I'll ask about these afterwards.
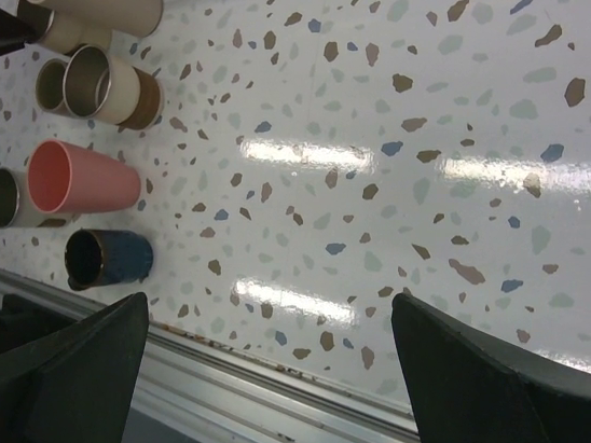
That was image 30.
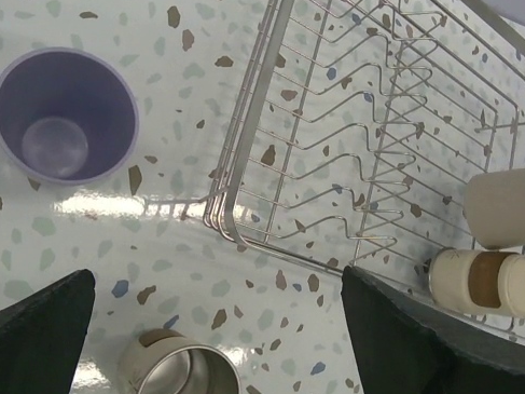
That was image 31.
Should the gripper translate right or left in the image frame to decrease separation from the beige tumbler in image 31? right
